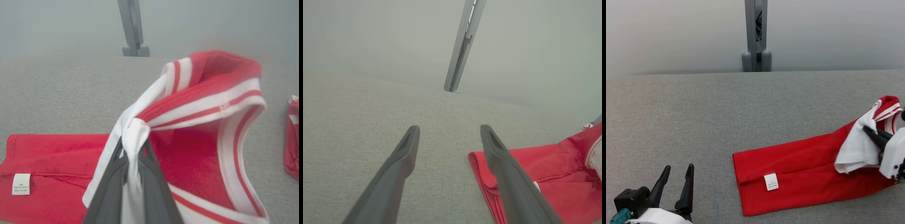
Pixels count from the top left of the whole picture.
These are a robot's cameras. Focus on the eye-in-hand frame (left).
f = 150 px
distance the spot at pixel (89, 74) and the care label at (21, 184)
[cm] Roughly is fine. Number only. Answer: 27
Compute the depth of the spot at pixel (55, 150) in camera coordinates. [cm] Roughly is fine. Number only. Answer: 24
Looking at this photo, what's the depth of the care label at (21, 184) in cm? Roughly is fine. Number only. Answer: 20
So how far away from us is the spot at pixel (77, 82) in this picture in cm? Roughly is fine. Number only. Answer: 35
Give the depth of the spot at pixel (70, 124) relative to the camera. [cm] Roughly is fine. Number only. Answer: 28
